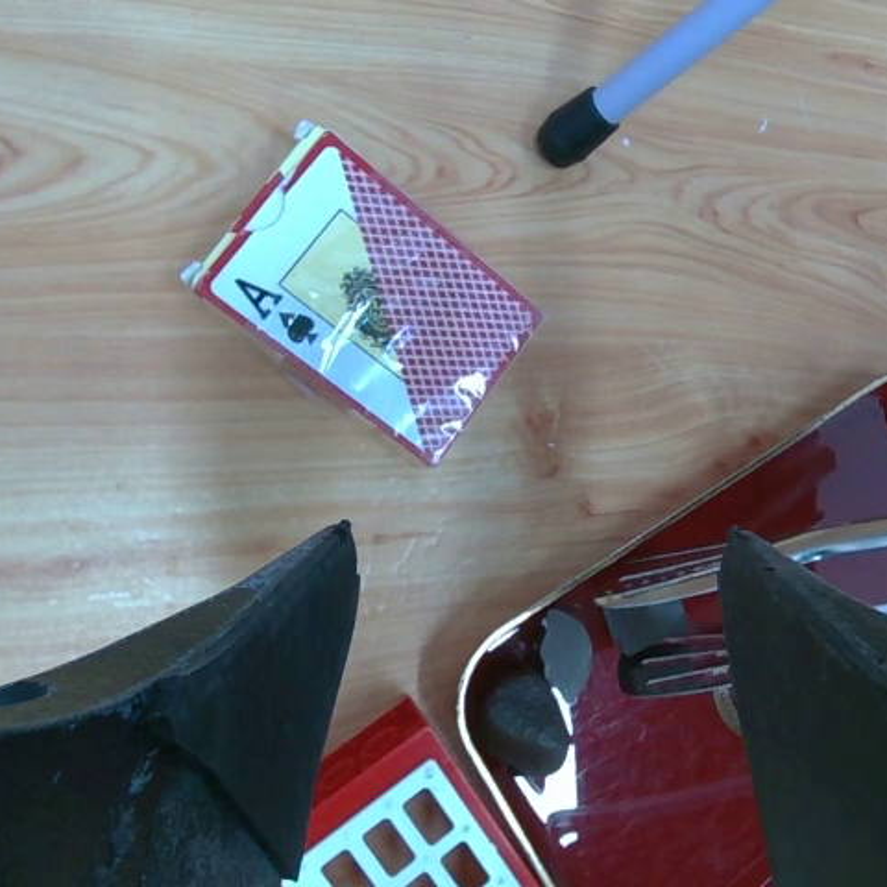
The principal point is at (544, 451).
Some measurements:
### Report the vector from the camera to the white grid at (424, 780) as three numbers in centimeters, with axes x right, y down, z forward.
[-3.7, 10.1, 24.2]

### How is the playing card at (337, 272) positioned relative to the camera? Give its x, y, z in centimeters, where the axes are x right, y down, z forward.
[-6.4, -5.5, 24.6]

